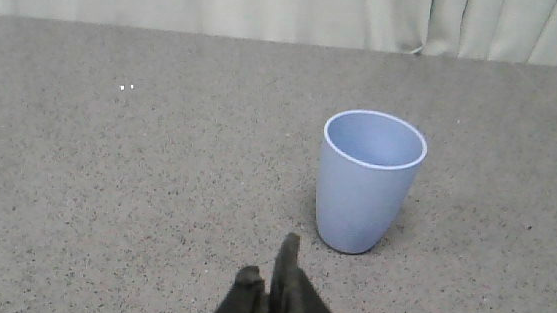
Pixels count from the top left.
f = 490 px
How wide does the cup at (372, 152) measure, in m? 0.071
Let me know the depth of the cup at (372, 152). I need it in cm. 42.0
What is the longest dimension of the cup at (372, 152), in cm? 11.9
